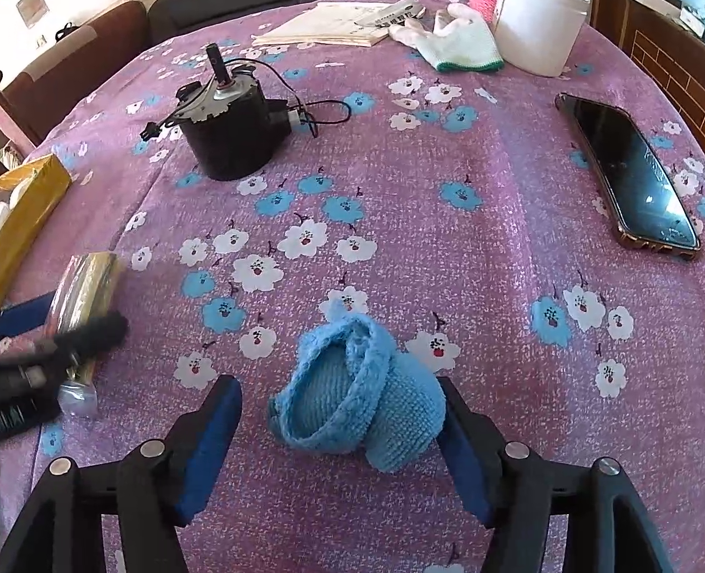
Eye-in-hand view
How far away does point (235, 168) sit from the point where this was shot? ~0.204 m
Work out how far the white glove at (455, 40) is from the camera's viewpoint. ~0.238 m
I'd like the distance from the camera to point (290, 2). ~1.028 m
When you look at this photo, can you tell me which of the two, point (57, 247) or point (150, 126), is positioned farther away from the camera that took it? Point (57, 247)
0.4 m — is point (149, 236) closer than that to the camera? Yep
